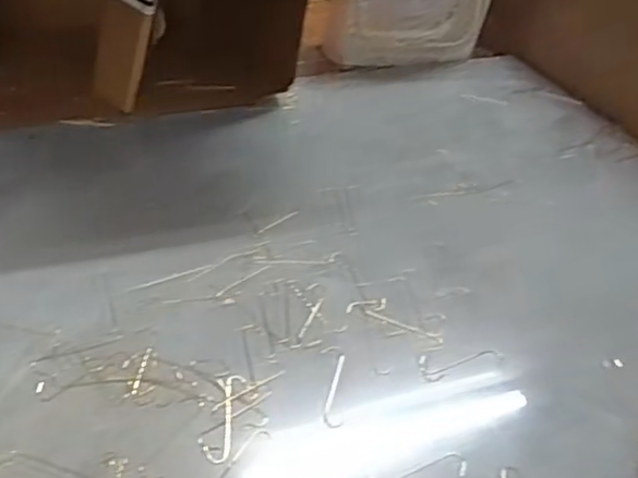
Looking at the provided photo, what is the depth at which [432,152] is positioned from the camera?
725 millimetres

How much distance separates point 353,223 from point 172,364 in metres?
0.22

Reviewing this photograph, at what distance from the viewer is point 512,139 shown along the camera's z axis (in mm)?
770

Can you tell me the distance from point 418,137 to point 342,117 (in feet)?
0.27

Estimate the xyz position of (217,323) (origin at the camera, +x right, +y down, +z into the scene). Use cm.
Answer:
(-7.2, 6.0, 48.0)

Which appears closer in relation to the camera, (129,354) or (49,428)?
(49,428)

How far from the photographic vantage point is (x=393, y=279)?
0.55 metres

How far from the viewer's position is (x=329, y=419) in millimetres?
448

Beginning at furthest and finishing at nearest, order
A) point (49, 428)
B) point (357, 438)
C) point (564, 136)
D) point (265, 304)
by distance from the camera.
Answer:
point (564, 136), point (265, 304), point (357, 438), point (49, 428)

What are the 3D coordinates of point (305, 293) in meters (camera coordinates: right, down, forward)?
(-0.011, 0.041, 0.523)

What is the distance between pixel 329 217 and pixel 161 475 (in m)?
0.28

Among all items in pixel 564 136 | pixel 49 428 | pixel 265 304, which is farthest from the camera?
pixel 564 136

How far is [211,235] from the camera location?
54.9 centimetres

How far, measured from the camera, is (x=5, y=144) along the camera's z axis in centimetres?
59.3

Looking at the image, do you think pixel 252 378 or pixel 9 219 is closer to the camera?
pixel 252 378

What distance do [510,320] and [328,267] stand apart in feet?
0.47

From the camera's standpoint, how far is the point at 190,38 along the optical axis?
854 mm

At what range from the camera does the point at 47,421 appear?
39.3 cm

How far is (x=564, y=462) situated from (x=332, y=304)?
0.585 ft

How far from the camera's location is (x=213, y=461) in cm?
40.0

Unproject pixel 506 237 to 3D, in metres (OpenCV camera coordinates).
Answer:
(0.162, -0.001, 0.639)

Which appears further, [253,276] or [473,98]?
[473,98]

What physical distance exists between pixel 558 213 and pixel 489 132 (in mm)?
132
